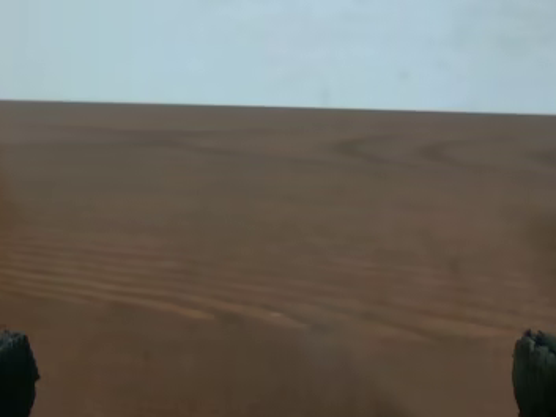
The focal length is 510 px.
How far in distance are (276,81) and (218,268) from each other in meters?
0.300

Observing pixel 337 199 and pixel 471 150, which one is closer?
pixel 337 199

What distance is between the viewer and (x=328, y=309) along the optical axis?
34.3cm

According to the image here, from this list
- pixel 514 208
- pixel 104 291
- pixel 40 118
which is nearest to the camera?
pixel 104 291

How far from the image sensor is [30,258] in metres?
0.398

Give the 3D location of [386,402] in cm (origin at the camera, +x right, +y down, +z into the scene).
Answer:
(5.9, 10.5, 28.5)

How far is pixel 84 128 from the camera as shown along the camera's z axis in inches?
23.59

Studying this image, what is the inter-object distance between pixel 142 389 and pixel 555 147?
449mm

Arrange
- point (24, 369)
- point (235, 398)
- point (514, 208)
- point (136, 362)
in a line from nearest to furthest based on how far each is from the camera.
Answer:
point (24, 369)
point (235, 398)
point (136, 362)
point (514, 208)

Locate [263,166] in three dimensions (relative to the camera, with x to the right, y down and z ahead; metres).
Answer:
(-0.014, -0.042, 0.505)

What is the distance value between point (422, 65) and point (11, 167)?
0.457 meters

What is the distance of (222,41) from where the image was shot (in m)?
0.588

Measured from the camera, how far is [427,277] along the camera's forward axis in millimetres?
364

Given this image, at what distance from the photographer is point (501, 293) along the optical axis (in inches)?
13.73

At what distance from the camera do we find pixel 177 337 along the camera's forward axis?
327mm

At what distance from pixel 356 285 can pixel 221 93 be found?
1.160 ft

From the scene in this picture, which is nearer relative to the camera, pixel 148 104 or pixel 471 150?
pixel 471 150

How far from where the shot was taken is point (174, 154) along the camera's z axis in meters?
0.535

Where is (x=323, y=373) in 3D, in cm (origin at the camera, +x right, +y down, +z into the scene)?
(2.6, 9.5, 30.1)

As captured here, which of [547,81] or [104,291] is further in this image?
[547,81]

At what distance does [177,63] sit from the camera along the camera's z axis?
2.014ft

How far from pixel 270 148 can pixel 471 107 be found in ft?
0.788

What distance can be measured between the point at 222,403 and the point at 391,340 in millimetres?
109
